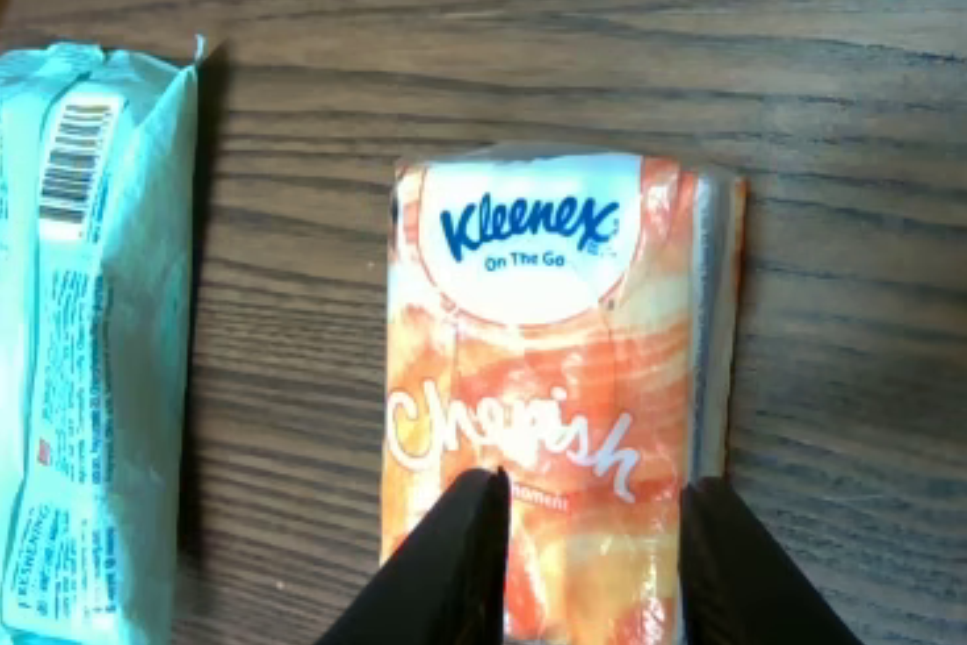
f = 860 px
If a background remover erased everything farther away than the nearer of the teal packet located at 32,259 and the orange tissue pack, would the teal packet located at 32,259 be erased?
yes
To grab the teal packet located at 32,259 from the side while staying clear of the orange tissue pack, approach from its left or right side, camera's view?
left
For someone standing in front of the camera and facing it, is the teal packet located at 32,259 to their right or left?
right
